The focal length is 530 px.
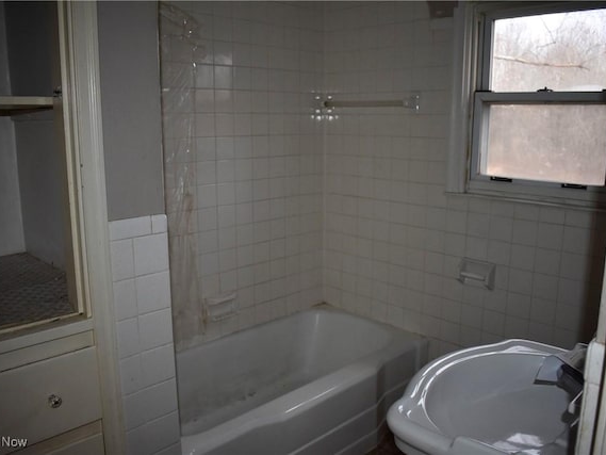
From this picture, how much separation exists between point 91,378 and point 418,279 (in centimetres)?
175

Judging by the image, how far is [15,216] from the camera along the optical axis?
1.98 meters

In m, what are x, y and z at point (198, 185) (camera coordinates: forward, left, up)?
(2.52, 0.50, 0.20)

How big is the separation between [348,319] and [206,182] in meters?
1.15

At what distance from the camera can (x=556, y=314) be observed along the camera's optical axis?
2.26 meters

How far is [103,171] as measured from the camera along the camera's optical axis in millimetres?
1395

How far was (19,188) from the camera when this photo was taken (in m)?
1.98

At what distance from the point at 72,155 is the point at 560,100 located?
6.15 feet

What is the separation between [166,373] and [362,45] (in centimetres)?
198

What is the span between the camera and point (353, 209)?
2989 mm

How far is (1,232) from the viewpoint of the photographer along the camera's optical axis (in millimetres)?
1953

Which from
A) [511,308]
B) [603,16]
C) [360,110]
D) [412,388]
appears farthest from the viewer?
[360,110]

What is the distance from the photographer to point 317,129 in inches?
119

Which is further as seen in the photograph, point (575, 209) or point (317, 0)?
point (317, 0)

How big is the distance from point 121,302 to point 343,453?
135cm

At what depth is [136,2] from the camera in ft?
4.66

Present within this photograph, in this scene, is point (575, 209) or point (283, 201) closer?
point (575, 209)

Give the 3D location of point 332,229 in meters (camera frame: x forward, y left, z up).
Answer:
(3.13, -0.18, -0.01)

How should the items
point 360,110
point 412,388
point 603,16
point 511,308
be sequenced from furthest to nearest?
point 360,110 > point 511,308 > point 603,16 > point 412,388

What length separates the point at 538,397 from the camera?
53.8 inches

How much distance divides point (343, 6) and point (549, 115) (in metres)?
1.25

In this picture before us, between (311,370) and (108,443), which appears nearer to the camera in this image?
(108,443)

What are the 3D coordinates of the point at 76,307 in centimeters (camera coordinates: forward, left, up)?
(145, 62, -22)
